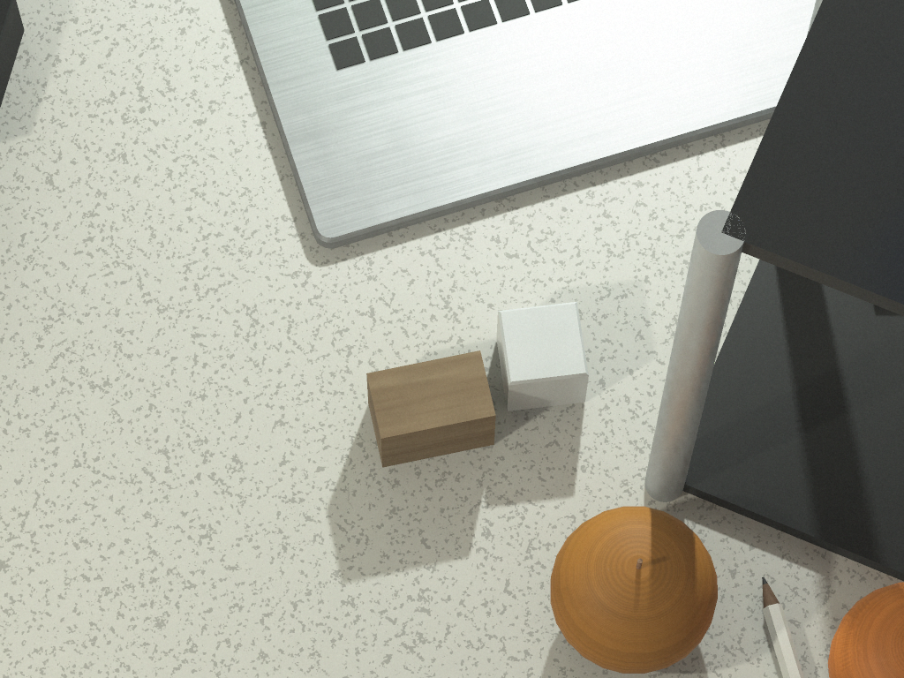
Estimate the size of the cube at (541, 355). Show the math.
Real size ≈ 5.4 cm
Edge pixels: (536, 306), (548, 405)
Size in pixels = sqrt((548 - 536)^2 + (405 - 306)^2) = 100 px
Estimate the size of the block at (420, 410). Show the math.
Real size ≈ 6.2 cm
Edge pixels: (371, 421), (491, 396)
Size in pixels = sqrt((491 - 371)^2 + (421 - 396)^2) = 123 px
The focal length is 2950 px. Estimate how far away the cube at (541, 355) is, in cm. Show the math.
Depth = focal length * real size / size in pixels = 2950 * 5.4 / 100 = 159.3 cm
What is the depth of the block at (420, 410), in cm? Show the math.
Depth = focal length * real size / size in pixels = 2950 * 6.2 / 123 = 148.7 cm
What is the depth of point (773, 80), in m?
1.610
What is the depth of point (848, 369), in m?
1.549
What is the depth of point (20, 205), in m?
1.593
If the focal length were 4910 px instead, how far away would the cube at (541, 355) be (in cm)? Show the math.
Depth = focal length * real size / size in pixels = 4910 * 5.4 / 100 = 265.1 cm
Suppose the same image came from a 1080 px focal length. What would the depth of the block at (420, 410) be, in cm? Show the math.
Depth = focal length * real size / size in pixels = 1080 * 6.2 / 123 = 54.4 cm
